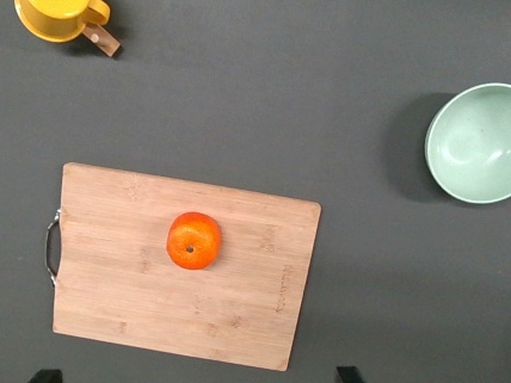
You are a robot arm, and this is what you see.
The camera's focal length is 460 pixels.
<question>For a product photo, which of the orange at (194, 242) or the wooden cutting board at (122, 292) would need the bigger light tent?</question>
<answer>the wooden cutting board</answer>
<question>If you need the shorter item, which of the wooden cutting board at (122, 292) or the orange at (194, 242) should you not choose?</question>
<answer>the wooden cutting board</answer>
